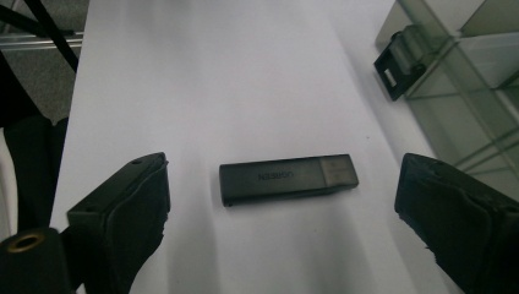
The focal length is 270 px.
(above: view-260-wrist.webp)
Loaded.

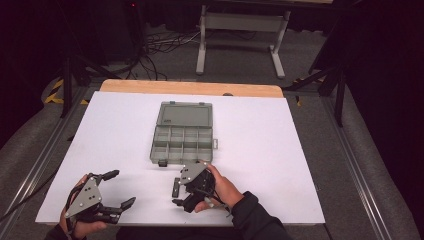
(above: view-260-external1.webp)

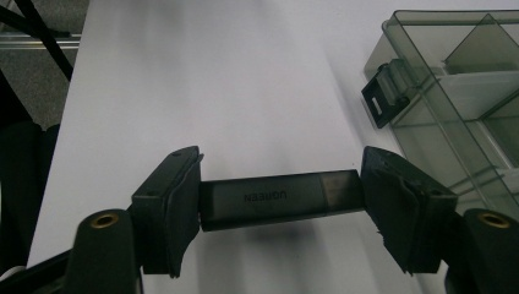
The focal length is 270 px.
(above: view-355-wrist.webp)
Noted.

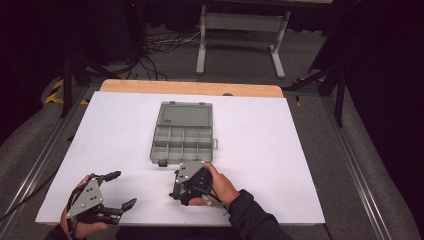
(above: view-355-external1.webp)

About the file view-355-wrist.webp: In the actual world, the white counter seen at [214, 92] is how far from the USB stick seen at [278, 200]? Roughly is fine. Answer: 4in
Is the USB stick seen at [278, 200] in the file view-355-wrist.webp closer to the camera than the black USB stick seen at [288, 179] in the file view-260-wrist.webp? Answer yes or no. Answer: Yes
